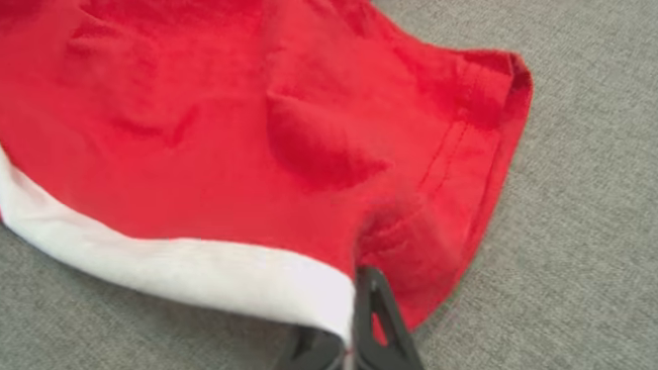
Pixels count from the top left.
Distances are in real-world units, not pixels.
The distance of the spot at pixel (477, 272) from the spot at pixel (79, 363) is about 11.4 cm.
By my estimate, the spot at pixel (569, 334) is 12.8 cm from the camera.
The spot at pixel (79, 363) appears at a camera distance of 13.3 cm.
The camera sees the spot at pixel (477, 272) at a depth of 14.0 cm.
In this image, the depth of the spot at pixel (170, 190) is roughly 15.7 cm.
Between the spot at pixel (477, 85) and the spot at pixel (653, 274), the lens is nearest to the spot at pixel (653, 274).
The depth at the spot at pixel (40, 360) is 13.5 cm.
